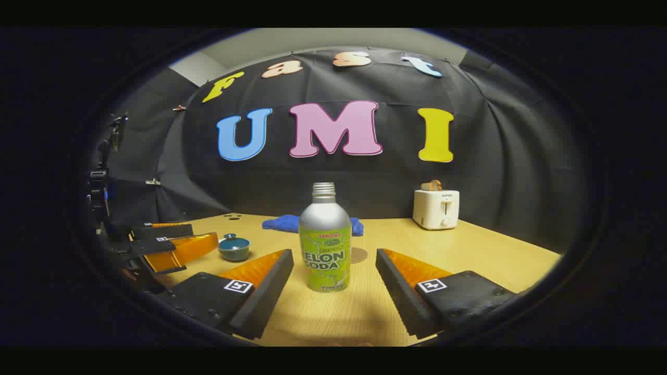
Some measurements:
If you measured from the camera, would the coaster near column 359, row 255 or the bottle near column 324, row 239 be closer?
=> bottle
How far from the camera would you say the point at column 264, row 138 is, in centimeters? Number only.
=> 66.3
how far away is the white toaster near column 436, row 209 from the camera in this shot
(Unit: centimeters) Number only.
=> 50.5
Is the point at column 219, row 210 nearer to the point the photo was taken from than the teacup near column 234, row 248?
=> No
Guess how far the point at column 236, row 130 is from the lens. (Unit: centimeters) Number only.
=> 65.4
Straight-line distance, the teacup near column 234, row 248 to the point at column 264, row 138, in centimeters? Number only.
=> 56.9
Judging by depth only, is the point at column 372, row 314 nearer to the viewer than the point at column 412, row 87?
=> Yes
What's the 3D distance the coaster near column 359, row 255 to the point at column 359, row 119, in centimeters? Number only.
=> 57.9
